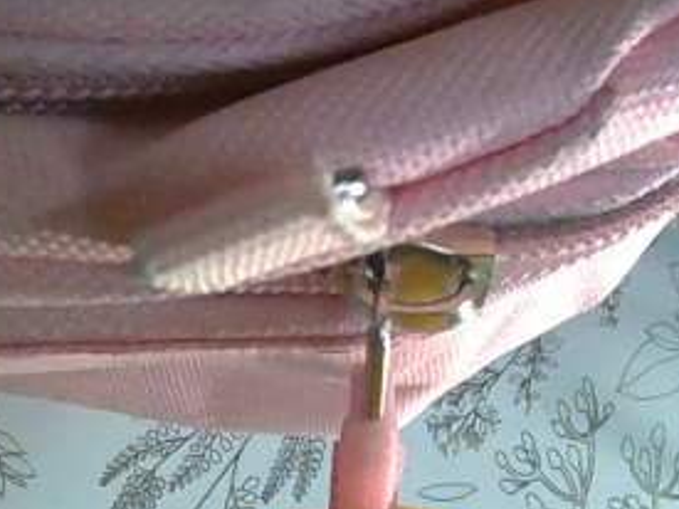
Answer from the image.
Distance of the small metal zip slider at (418, 290) from camera < 4 cm? Reply YES or NO.

NO

Find the real distance, not the image one, between the small metal zip slider at (418, 290) and the spot at (322, 364). Report lengths in cm.

1.8

Is the camera more than 4 cm away from the spot at (322, 364)? Reply YES or NO.

YES

Determine whether the spot at (650, 169) or the spot at (660, 399) is closer to the camera.

spot at (650, 169)

Compute the norm of the vector from the spot at (660, 399) to the spot at (314, 33). Report lengths in cm.

18.4

the depth at the spot at (438, 166)? Report lengths in cm.

6.9

Tell me the distance from the viewpoint to the spot at (112, 21). Report lengths in cm.

7.1

Camera-to-spot at (314, 33) range? Report lengths in cm.

7.5

